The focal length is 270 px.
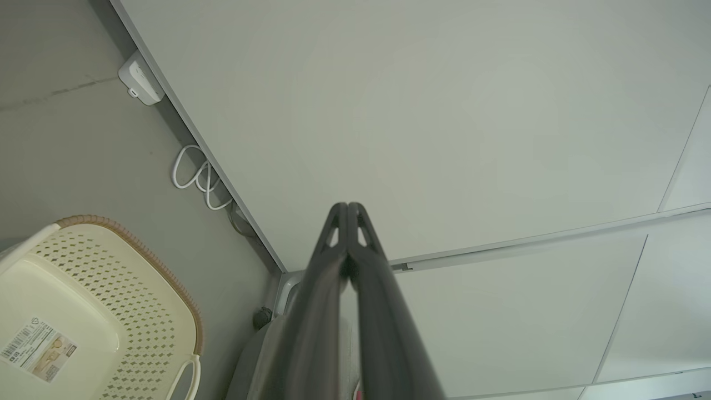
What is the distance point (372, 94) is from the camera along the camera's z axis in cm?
59.5

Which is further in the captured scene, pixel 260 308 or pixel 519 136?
pixel 260 308

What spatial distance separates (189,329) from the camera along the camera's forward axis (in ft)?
1.456

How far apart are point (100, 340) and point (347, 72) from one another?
2.154ft

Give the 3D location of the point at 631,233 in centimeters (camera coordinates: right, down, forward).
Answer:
(83.4, 12.1, 77.3)

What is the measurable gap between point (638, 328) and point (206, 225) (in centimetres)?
165.8

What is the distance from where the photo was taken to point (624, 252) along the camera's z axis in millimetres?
819

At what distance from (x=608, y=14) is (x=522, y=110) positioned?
0.736 ft

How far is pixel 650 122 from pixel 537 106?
11.45 inches

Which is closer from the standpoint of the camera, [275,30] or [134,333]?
[134,333]

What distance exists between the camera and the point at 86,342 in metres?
0.399

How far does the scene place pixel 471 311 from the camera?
103.1cm

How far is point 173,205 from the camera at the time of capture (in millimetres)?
640

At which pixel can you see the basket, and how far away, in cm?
[84,311], 40.5 cm

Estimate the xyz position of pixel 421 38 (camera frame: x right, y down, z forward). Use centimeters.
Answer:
(13.3, -30.7, 52.9)

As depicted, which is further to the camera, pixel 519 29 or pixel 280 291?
pixel 280 291

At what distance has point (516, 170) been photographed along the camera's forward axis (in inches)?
27.14

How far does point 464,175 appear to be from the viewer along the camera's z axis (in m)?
0.705
